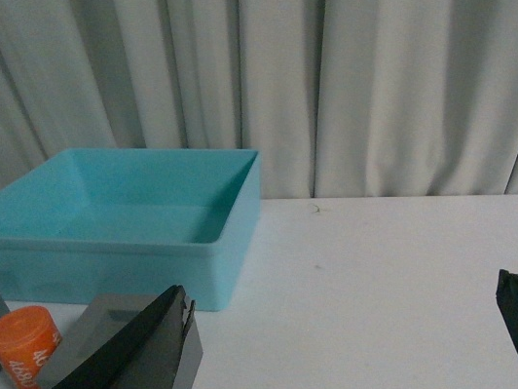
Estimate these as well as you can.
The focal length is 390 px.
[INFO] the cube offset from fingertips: 184 millimeters left / 186 millimeters down / 167 millimeters forward
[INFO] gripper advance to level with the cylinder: 138 millimeters
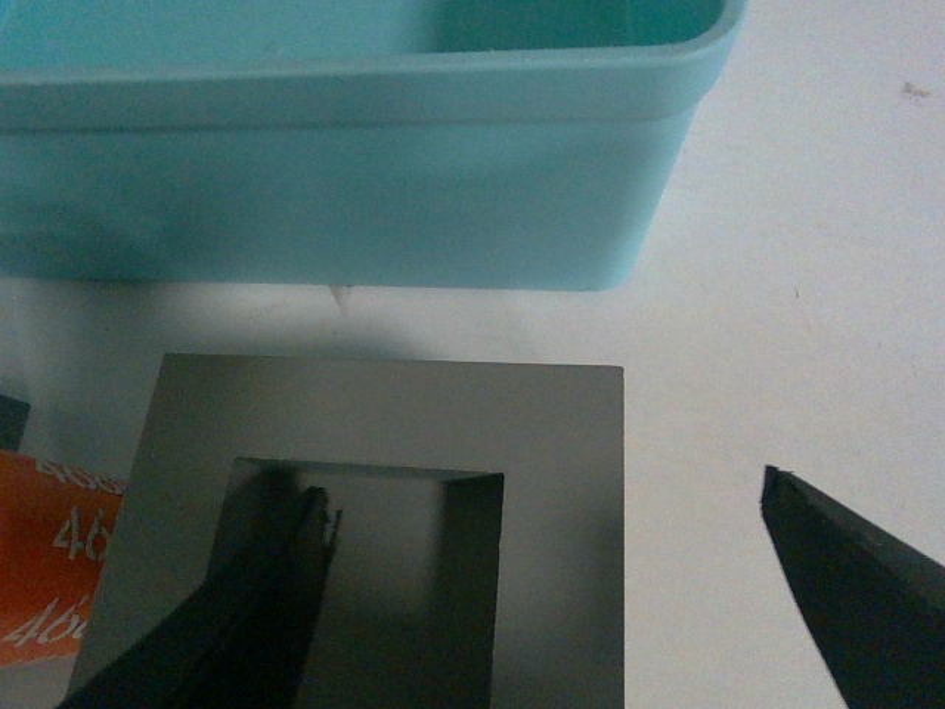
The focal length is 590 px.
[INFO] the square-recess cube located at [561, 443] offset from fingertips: 7 millimeters right / 7 millimeters up / 5 millimeters forward
